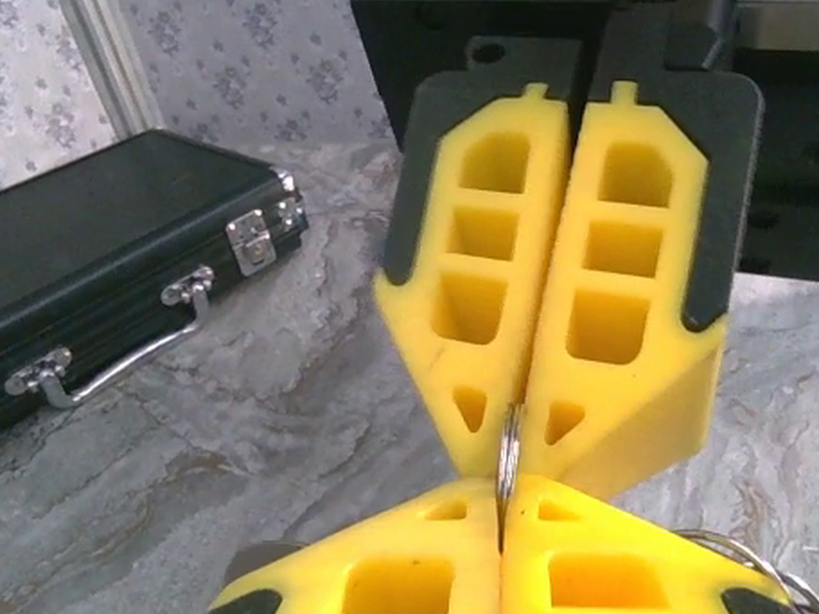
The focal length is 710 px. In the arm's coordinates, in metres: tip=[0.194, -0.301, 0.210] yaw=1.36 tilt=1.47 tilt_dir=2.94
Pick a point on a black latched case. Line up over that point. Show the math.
Black latched case: pixel (65, 279)
Going straight down, the gripper lands at: (496, 519)
Offset right in the image ~ -0.263 m
Offset up in the image ~ 0.274 m
Image right, in the arm's axes = (cos(yaw), sin(yaw)) = (cos(1.36), sin(1.36)) = (0.209, 0.978)
Image up, in the arm's axes = (-sin(yaw), cos(yaw)) = (-0.978, 0.209)
Move = offset right * image right + offset up * image up = -0.263 * (0.209, 0.978) + 0.274 * (-0.978, 0.209) = (-0.323, -0.200) m
Target = tip + move = (0.194, -0.301) + (-0.323, -0.200) = (-0.129, -0.501) m
Distance to move = sqrt((-0.323)**2 + (-0.200)**2) = 0.380 m
Lined up to begin with (within 0.02 m)? 0.380 >= 0.02, so no
